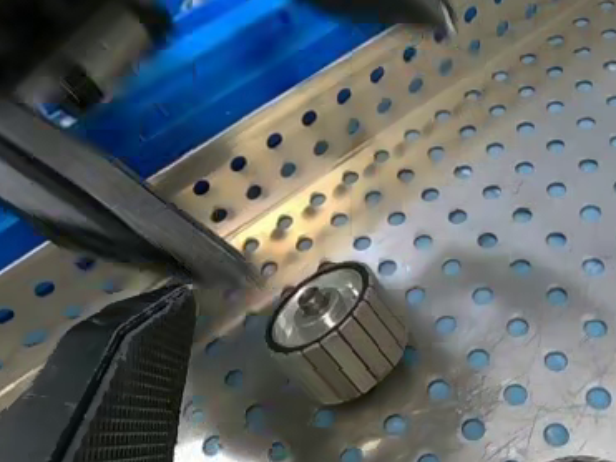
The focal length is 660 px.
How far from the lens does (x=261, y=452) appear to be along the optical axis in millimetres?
186

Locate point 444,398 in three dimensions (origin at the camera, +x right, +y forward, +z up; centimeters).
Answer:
(3.8, 18.1, -4.7)

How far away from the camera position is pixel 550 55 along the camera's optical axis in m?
0.26

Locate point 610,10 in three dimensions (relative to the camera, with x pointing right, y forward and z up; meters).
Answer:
(0.127, 0.267, 0.093)

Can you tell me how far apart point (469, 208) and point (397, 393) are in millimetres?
71

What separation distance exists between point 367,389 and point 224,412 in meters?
0.05

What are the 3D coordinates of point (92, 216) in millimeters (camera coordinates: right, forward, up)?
(-35, 109, 2)

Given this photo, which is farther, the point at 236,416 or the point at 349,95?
the point at 349,95

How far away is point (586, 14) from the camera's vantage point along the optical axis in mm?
270

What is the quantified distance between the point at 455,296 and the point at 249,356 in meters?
0.07

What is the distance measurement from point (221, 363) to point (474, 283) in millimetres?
84

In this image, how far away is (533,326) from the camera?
0.19 m

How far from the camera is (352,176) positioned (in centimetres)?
24.8

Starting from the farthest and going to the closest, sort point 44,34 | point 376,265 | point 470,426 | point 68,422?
point 376,265 → point 470,426 → point 44,34 → point 68,422

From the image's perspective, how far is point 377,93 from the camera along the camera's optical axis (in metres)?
0.25

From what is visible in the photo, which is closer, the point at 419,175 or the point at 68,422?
the point at 68,422

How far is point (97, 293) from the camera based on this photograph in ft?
0.74

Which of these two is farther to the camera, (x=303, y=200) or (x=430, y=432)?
(x=303, y=200)

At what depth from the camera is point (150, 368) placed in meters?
0.08

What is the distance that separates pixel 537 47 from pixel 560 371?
0.487 ft

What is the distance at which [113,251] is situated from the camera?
0.367ft

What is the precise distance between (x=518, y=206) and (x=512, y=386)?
2.57 inches

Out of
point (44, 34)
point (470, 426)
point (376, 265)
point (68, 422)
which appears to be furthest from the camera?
point (376, 265)
